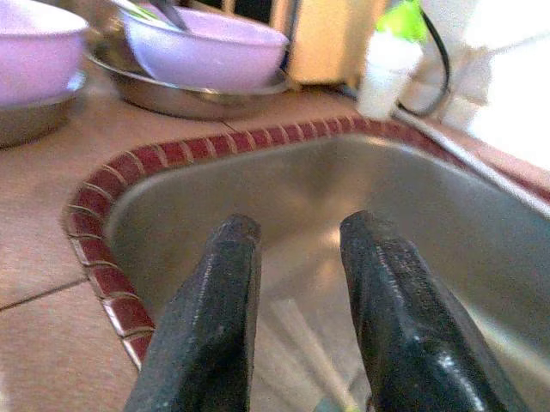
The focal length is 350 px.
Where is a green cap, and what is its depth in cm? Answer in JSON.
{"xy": [404, 21], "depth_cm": 32.7}
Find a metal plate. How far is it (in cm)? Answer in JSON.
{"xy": [26, 122], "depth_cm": 19.0}
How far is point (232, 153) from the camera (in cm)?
27.2
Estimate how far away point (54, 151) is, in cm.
20.4
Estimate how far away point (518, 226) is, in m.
0.301
